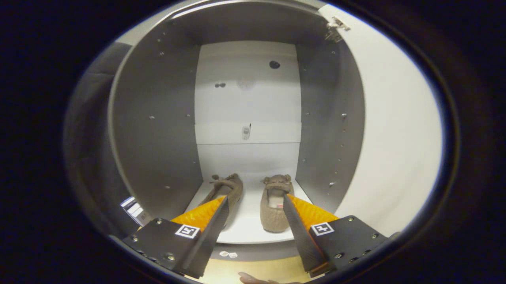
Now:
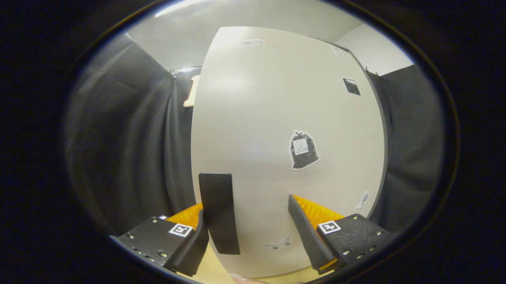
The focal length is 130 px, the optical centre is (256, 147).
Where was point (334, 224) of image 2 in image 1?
on the gripper
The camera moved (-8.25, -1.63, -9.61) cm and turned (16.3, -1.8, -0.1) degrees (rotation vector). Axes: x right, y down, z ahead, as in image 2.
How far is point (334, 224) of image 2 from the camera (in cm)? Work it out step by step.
In image 1: it moves with the camera, so can't triangulate
Estimated depth ≈ 6.6 cm
